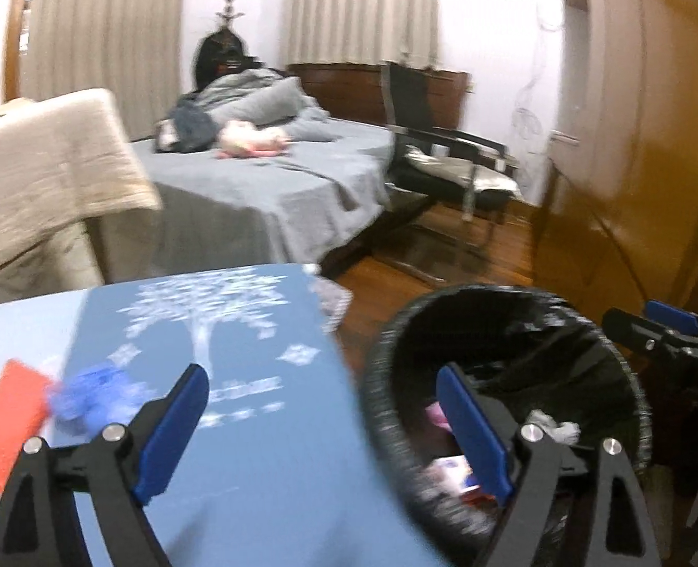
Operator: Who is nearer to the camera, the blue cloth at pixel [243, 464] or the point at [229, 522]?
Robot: the point at [229, 522]
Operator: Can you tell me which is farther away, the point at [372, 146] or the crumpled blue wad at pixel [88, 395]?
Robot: the point at [372, 146]
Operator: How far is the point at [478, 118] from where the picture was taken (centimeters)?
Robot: 217.6 centimeters
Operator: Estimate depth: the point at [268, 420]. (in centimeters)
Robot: 24.1 centimeters
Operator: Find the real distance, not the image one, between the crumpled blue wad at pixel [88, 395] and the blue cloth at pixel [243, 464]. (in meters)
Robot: 0.142 meters
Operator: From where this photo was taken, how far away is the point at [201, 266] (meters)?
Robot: 1.047 meters
